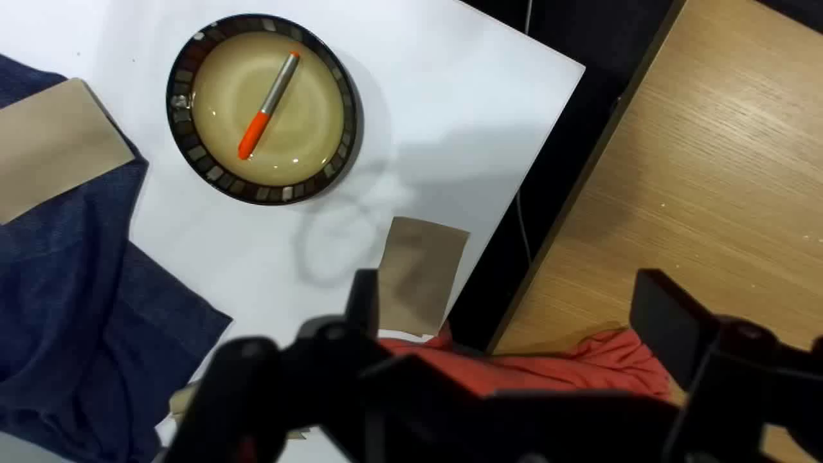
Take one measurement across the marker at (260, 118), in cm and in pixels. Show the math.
Actual span: about 13.8 cm
Edge pixels: (240, 159), (296, 52)
Span in pixels = sqrt((296 - 240)^2 + (159 - 52)^2) = 121 px
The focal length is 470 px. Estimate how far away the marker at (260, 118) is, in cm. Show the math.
Depth = focal length * actual span / span in pixels = 470 * 13.8 / 121 = 53.6 cm
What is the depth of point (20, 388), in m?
0.55
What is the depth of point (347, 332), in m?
0.12
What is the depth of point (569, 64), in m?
0.55
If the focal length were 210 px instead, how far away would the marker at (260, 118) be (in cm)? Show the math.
Depth = focal length * actual span / span in pixels = 210 * 13.8 / 121 = 24.0 cm
